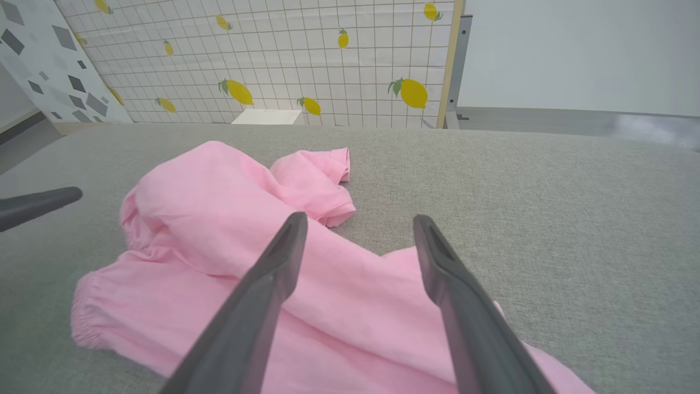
Point (387, 367) lies at roughly 6 inches from the camera.
Point (626, 342) has a depth from the camera of 6 inches.
Taking point (235, 265) as the reference, point (622, 19) is farther away by 21 inches.
